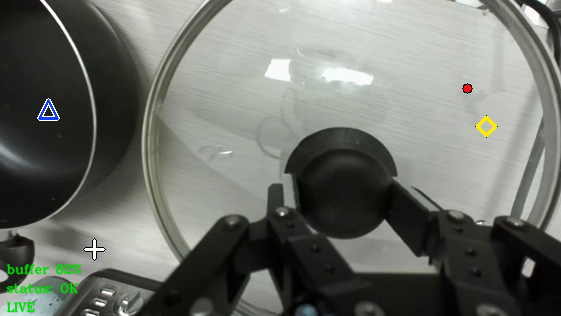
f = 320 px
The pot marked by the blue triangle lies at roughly 38 cm from the camera.
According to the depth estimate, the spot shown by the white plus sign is 43 cm from the camera.
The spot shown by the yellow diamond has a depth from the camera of 34 cm.
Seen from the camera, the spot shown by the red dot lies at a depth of 33 cm.
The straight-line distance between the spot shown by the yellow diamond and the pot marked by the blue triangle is 50 cm.
